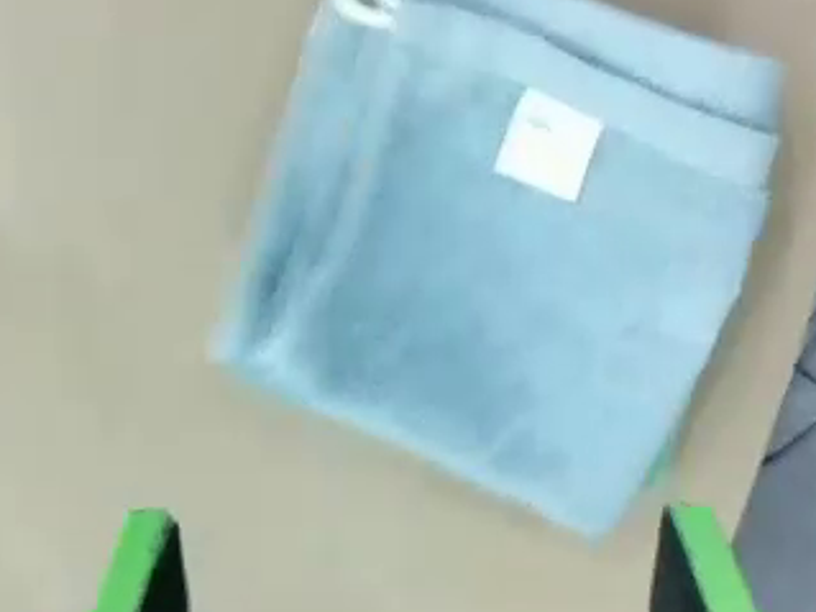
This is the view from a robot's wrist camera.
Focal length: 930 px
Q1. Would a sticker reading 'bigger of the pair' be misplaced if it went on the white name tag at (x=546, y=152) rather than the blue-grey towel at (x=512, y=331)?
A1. yes

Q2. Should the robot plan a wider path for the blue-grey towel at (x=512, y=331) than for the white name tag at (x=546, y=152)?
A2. yes

